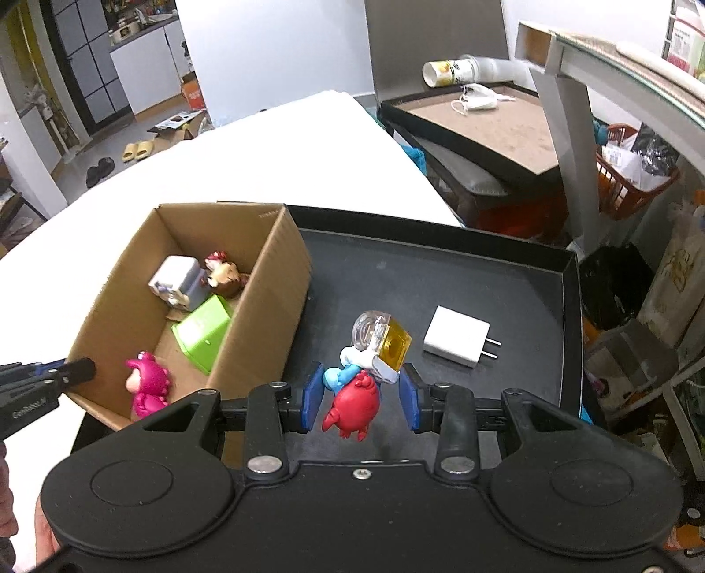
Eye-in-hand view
[request] Please tell me the depth of the spot at pixel (x=167, y=311) as seen from the camera. Give it in m.
[reply] Approx. 0.309 m.
[request] Camera-to-white charger near (x=455, y=342) range, in m?
[reply] Approx. 0.255 m.
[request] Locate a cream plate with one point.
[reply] This photo doesn't show any cream plate.
[request] Give the pixel coordinates of a cardboard box.
[reply] (x=273, y=282)
[request] If you measured straight from the spot at pixel (x=220, y=105) to the orange basket near (x=629, y=185) with a ruler, what would you get, in m?
[reply] Approx. 1.657 m.
[request] The green block or the spot at pixel (x=329, y=50): which one is nearer the camera?
[reply] The green block.
